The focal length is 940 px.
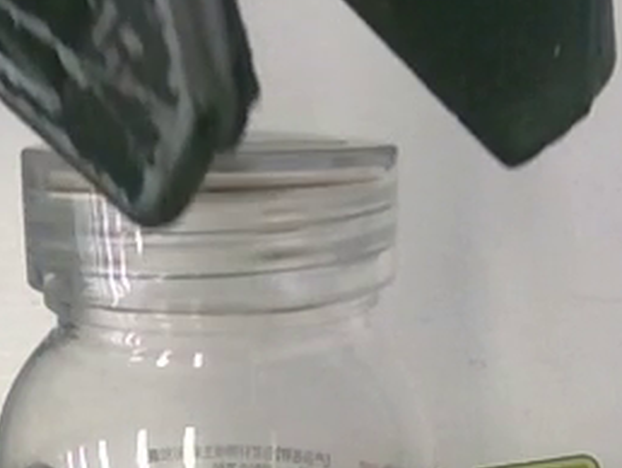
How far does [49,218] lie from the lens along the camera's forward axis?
0.307 feet

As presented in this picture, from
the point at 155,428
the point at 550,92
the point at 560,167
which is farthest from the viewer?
the point at 560,167

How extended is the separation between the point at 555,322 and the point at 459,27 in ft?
0.774

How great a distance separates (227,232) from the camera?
0.292 ft

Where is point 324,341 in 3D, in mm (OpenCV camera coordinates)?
(1, 11, 95)

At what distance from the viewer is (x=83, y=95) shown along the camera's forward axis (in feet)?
0.215

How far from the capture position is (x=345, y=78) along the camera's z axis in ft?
1.309

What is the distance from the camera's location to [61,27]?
65mm

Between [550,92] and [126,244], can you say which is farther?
[550,92]

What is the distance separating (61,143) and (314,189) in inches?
1.21

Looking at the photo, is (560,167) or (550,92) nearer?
(550,92)

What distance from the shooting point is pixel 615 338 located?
1.087 ft

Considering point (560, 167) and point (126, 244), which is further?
point (560, 167)

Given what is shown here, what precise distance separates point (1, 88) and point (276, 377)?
38 millimetres

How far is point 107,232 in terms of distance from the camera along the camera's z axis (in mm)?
90

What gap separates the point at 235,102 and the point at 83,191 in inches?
1.24

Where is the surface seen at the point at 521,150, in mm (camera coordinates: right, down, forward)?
(24, -9, 115)

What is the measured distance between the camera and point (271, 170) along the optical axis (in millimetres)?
90

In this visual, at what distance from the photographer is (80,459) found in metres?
0.090

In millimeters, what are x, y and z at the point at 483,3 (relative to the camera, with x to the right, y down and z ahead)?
(20, -26, 115)

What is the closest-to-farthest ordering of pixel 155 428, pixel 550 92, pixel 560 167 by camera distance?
pixel 155 428 → pixel 550 92 → pixel 560 167

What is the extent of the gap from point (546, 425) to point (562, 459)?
0.037 m
